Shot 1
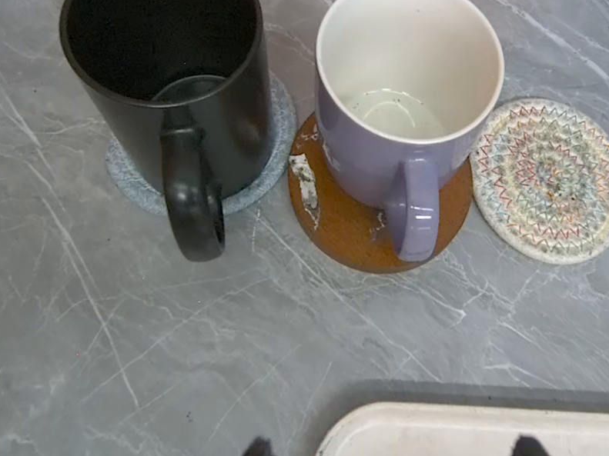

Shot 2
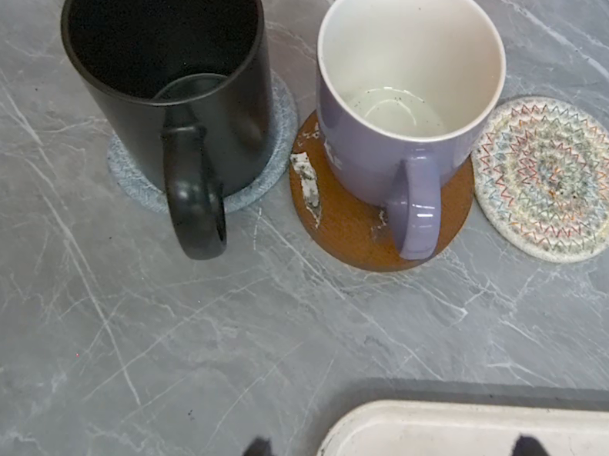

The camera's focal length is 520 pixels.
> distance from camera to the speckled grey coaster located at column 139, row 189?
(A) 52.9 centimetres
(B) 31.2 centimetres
B
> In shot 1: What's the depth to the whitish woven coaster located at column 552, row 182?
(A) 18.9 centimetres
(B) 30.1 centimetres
B
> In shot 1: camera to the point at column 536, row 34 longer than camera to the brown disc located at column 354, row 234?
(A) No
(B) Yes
B
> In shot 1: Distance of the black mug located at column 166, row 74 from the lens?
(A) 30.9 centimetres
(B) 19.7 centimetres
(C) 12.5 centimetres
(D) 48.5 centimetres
A
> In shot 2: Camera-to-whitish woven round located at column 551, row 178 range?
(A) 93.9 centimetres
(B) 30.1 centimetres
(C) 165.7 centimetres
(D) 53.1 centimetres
B
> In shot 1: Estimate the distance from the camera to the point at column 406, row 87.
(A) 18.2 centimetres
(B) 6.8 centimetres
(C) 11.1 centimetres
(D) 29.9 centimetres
D
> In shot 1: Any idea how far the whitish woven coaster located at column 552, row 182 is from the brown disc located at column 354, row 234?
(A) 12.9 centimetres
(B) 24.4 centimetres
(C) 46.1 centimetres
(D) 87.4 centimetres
A
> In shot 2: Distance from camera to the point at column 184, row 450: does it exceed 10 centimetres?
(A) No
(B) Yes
B
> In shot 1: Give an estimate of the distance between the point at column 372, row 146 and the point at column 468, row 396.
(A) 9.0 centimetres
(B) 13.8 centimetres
B
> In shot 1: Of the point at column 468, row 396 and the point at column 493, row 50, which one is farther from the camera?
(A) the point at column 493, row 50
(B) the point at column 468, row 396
B
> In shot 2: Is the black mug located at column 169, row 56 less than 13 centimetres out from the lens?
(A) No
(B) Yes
A
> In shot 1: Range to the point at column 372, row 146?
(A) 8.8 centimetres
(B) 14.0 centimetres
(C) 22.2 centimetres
C
